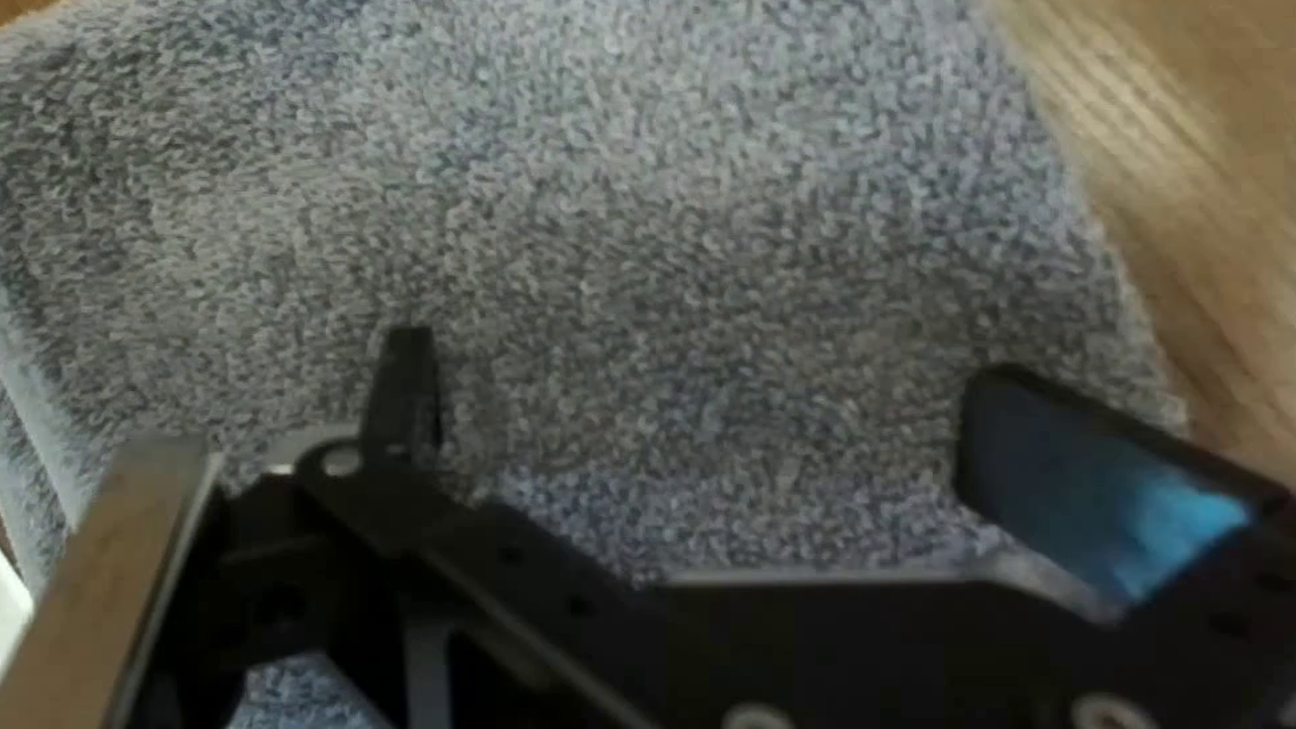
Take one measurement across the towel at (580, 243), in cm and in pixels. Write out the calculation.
Actual size ≈ 20.3 cm
Endpoints: (5, 520), (1000, 42)
Apparent size = √((1000 − 5)² + (520 − 42)²) = 1104 px
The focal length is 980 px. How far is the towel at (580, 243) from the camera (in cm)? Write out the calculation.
Depth = focal length × actual size / apparent size = 980 × 20.3 / 1104 = 18.0 cm
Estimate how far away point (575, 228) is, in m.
0.169
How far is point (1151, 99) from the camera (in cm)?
15.3
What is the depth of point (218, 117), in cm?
17.9
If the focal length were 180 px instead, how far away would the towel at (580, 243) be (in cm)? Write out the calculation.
Depth = focal length × actual size / apparent size = 180 × 20.3 / 1104 = 3.3 cm
